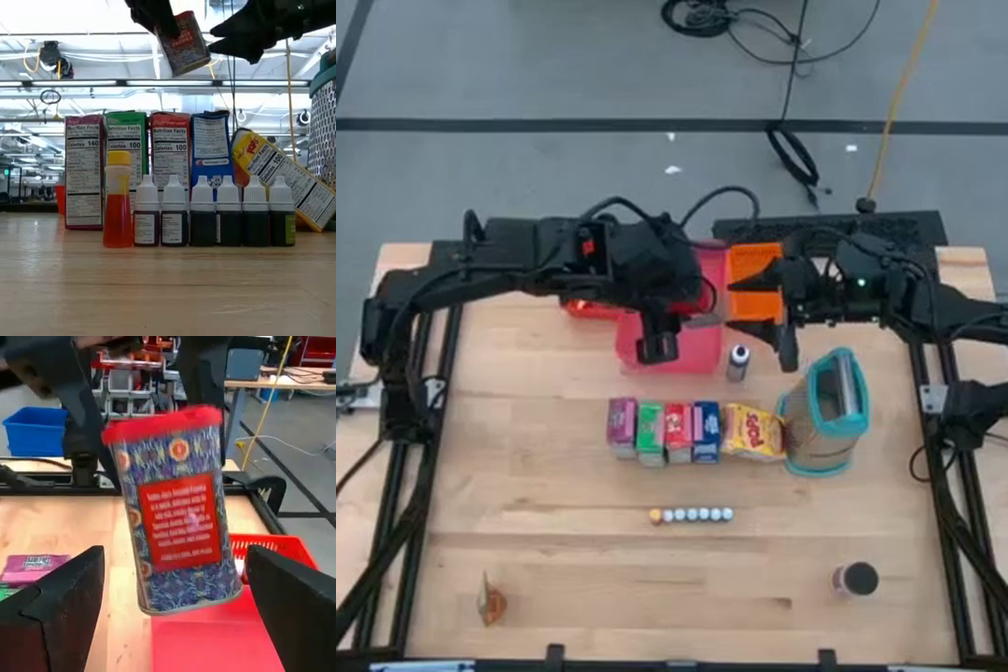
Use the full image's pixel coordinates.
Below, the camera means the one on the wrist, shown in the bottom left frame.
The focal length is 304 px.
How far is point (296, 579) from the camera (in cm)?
7.7
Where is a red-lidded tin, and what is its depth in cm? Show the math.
Position in the image: (180, 509)
Edges: (159, 414), (199, 606)
Size in the image = sqrt((199 - 159)^2 + (606 - 414)^2) = 196 px
True size ≈ 7.8 cm
Distance = focal length * true size / size in the image = 304 * 7.8 / 196 = 12.1 cm
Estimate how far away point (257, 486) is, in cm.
66.4
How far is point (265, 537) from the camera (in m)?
0.48
